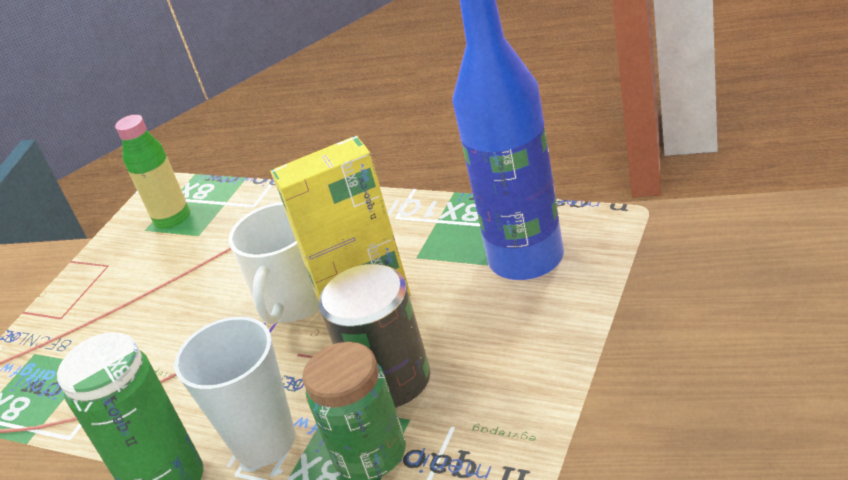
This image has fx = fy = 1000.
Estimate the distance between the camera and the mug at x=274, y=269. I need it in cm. About 94.1 centimetres
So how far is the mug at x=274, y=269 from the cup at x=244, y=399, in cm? About 18.5 centimetres
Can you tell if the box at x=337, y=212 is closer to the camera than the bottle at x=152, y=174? Yes
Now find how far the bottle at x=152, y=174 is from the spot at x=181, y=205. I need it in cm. About 5.7 centimetres
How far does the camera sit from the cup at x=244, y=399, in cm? About 78.4 centimetres
